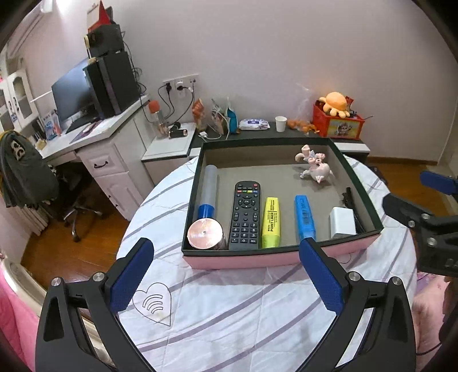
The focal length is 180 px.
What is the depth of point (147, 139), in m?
1.031
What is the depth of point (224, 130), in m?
1.054
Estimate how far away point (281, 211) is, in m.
0.277
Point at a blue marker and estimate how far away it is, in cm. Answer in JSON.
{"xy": [304, 217], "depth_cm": 24.5}
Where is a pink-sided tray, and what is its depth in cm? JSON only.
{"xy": [257, 259], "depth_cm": 19.7}
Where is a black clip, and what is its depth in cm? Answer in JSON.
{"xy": [352, 205], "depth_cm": 24.1}
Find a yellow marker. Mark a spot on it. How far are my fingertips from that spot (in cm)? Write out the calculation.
Where the fingertips would meet: pixel (224, 234), depth ≈ 13.1 cm
Yellow marker: pixel (270, 221), depth ≈ 25.0 cm
Ahead = object depth − fingertip depth = 25.0 − 13.1 = 11.9 cm
Right of the fingertips ≈ 6.8 cm
Down from the fingertips ≈ 1.5 cm
Straight-line distance = √(ahead² + right² + down²) = √(11.9² + 6.8² + 1.5²) = 13.8 cm
